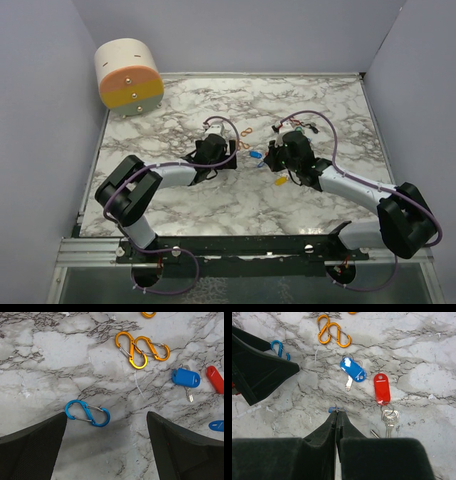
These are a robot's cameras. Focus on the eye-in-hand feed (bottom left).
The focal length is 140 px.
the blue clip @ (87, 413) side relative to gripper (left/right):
left
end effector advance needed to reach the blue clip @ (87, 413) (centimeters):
0.6
